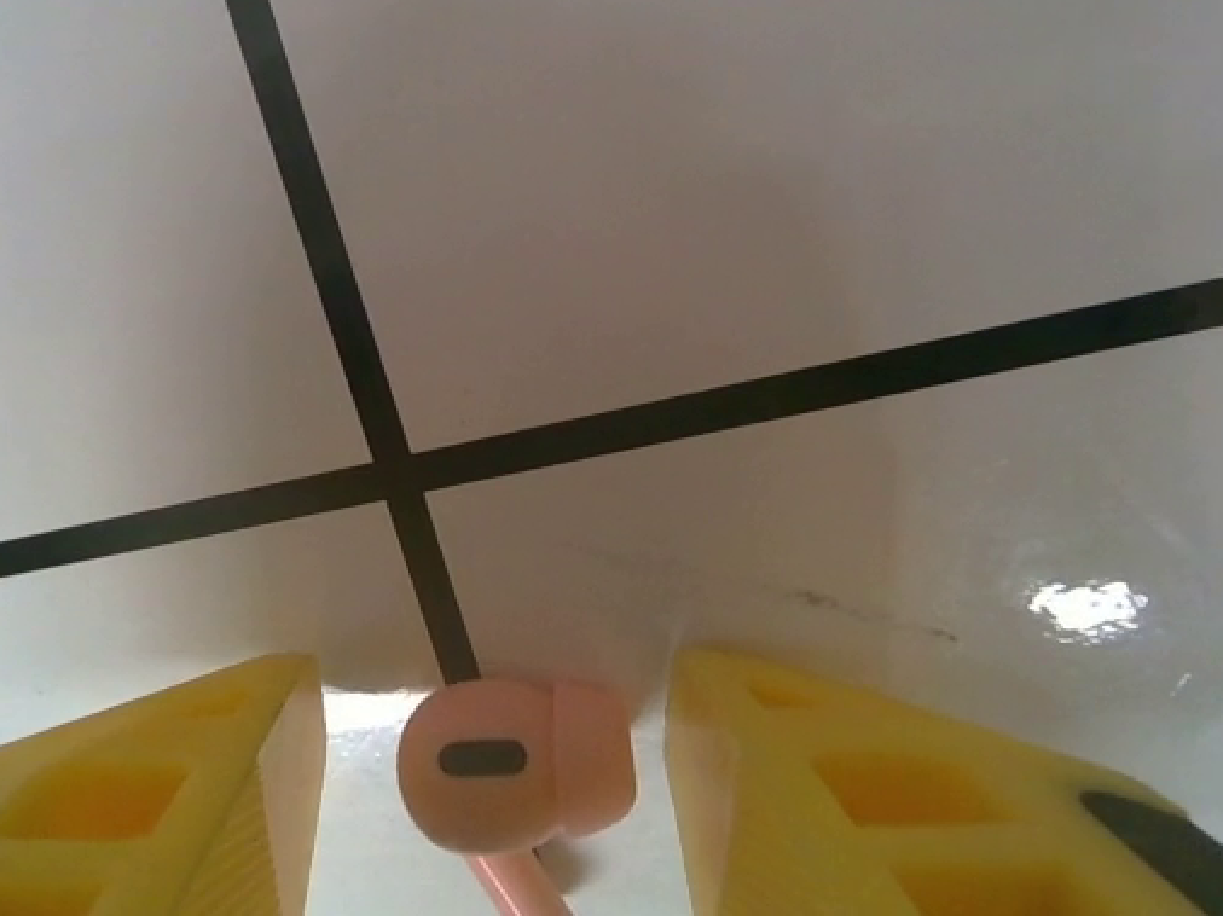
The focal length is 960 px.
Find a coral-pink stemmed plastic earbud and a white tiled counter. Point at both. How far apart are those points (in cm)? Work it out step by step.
Coral-pink stemmed plastic earbud: pixel (513, 757), depth ~ 8.7 cm
White tiled counter: pixel (791, 73), depth ~ 7.7 cm
Gap in the image plane ~ 6.4 cm
Depth gap = 8.7 - 7.7 = 1.0 cm
Distance = sqrt(gap in the image plane**2 + depth gap**2) = sqrt(6.4**2 + 1.0**2) = 6.5 cm
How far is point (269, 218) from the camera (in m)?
0.088
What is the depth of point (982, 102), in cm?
7.5
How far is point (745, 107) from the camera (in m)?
0.078
